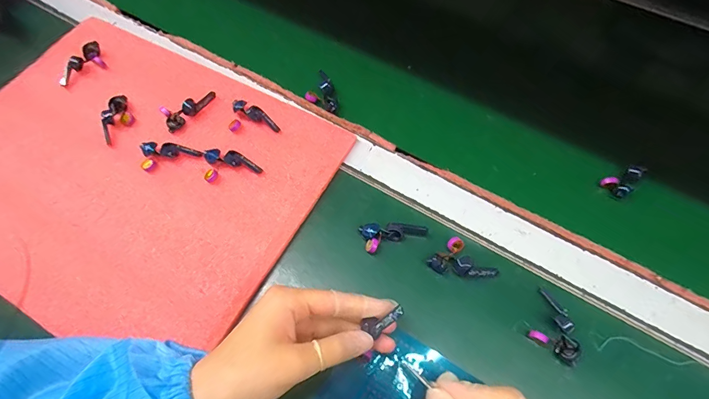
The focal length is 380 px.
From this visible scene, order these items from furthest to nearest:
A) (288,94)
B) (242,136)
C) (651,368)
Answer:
(288,94) → (242,136) → (651,368)

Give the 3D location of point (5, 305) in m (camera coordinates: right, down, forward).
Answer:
(-0.289, 0.088, 0.319)

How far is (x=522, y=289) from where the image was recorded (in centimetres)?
29.9

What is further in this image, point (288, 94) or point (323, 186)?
point (288, 94)

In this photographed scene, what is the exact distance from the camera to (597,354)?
0.276 m

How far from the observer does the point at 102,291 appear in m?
0.302

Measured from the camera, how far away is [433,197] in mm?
336

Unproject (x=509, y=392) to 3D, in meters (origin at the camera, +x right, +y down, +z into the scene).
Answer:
(0.089, 0.111, 0.220)

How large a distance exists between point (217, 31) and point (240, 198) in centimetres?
41.7

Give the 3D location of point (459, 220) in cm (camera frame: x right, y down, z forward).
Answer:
(8.9, 1.8, 32.6)

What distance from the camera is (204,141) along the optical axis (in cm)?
35.3

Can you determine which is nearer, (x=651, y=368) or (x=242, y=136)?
(x=651, y=368)

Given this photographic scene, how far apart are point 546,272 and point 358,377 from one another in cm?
16.8

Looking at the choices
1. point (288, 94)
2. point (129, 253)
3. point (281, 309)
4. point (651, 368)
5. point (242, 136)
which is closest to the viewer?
point (281, 309)

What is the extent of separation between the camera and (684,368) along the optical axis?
0.889ft

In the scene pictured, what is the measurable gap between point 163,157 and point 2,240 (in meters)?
0.146

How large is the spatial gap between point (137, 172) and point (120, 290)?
103 mm

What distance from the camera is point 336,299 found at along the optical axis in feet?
0.834

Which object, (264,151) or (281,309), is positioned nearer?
(281,309)

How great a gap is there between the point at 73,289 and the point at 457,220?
12.38 inches

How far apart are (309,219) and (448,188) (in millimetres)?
125

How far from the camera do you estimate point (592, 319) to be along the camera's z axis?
0.942 feet

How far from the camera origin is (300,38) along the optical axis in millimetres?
710
